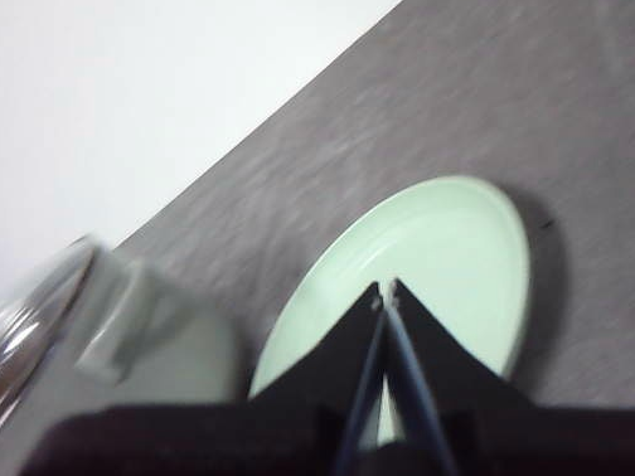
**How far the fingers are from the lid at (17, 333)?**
44.8 cm.

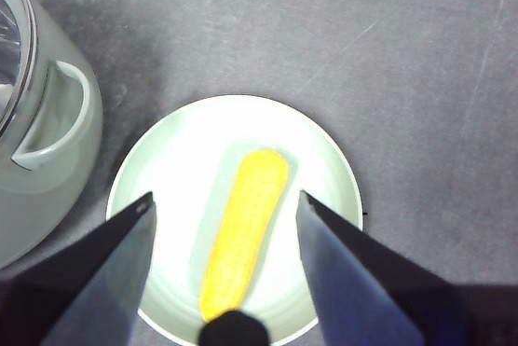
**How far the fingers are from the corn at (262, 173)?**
19.1 cm.

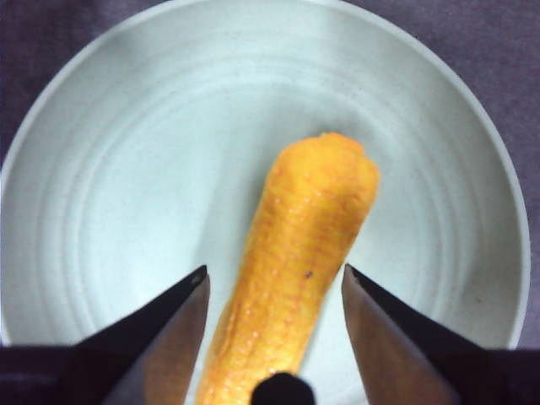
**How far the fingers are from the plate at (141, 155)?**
7.9 cm.

